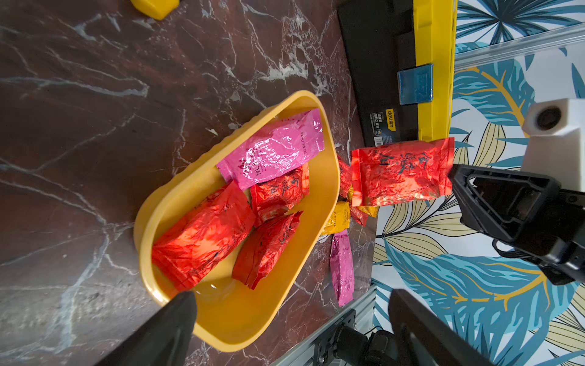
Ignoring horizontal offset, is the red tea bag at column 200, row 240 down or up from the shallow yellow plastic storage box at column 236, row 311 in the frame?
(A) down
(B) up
(B) up

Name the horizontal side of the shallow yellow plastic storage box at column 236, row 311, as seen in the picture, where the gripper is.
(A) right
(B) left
(A) right

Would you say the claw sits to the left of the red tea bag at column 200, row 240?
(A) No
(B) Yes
(A) No

